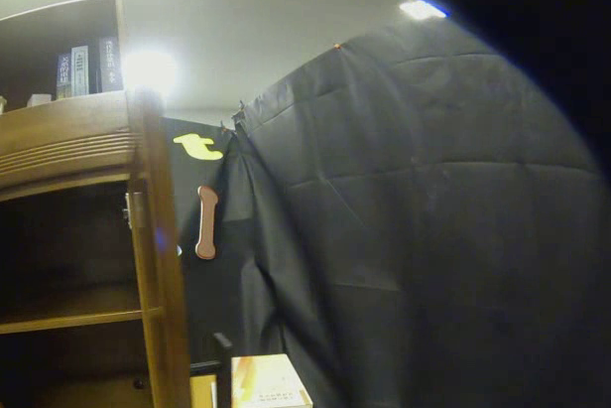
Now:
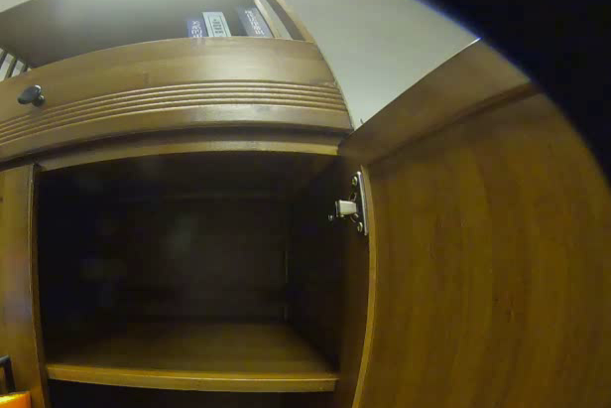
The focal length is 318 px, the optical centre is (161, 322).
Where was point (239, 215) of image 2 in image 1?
[105, 208]
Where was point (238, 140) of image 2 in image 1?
[67, 180]
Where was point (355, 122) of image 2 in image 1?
[142, 153]
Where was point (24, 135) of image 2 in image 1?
out of view
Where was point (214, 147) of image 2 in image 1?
[53, 187]
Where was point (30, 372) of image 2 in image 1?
out of view
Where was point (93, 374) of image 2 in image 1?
[4, 328]
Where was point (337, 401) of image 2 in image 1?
[150, 328]
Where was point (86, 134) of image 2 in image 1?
out of view
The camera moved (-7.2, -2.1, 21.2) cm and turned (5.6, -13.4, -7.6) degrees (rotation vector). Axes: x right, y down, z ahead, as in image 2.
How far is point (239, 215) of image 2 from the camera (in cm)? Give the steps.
In image 1: (105, 208)
Lens distortion: too large to triangulate
Estimated depth ≈ 57.9 cm
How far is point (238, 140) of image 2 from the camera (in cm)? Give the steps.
In image 1: (67, 180)
Lens distortion: too large to triangulate
Estimated depth ≈ 22.6 cm
